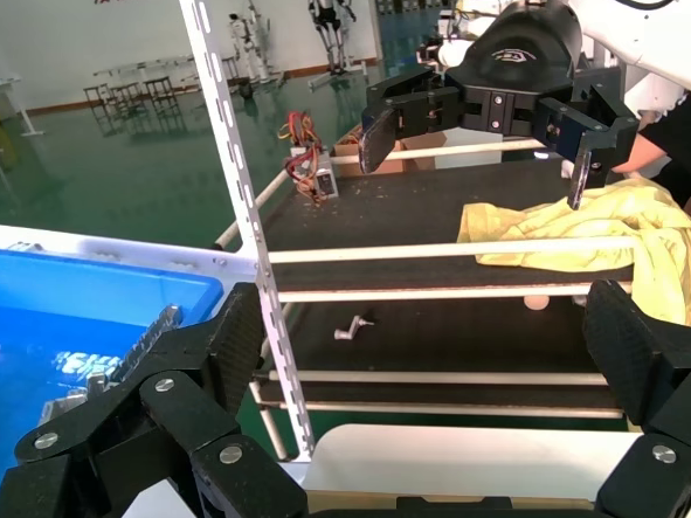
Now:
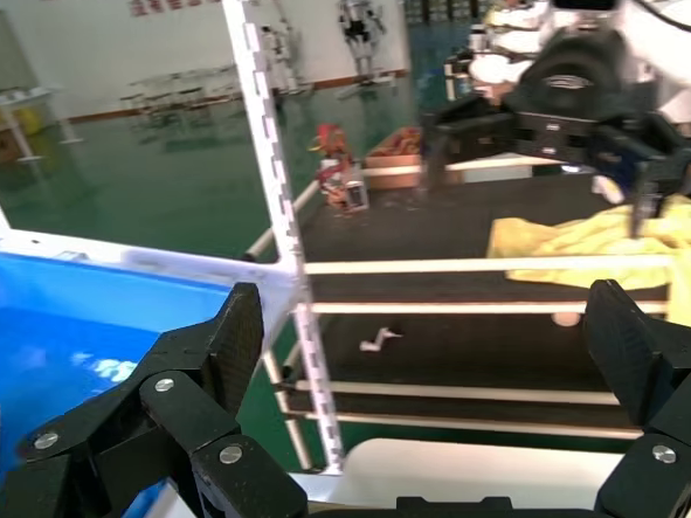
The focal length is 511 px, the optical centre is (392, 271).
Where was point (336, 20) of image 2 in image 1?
[306, 7]
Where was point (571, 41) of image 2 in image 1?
[518, 15]
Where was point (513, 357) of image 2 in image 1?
[485, 341]
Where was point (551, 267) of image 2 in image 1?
[519, 250]
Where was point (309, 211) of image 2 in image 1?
[278, 199]
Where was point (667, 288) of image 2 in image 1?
[631, 269]
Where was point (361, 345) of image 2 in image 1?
[335, 334]
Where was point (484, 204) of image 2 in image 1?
[454, 189]
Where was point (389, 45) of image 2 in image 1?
[360, 32]
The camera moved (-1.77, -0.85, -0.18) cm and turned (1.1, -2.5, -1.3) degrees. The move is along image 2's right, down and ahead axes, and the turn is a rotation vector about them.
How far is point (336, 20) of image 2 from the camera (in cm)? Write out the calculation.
Match in image 1: (306, 7)
Lens distortion: small
Corrected for the turn = (306, 7) rotated by (-1.1, 2.5, 1.3) degrees = (335, 19)
Shift in x = 335 − 336 = -1 px, too small to triangulate
Estimated depth ≈ 551.8 cm
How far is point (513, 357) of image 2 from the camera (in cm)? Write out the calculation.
Match in image 1: (485, 341)
Lens distortion: small
Corrected for the turn = (485, 341) rotated by (-1.1, 2.5, 1.3) degrees = (507, 354)
Shift in x = 507 − 513 = -6 px, too small to triangulate
Estimated depth ≈ 148.3 cm
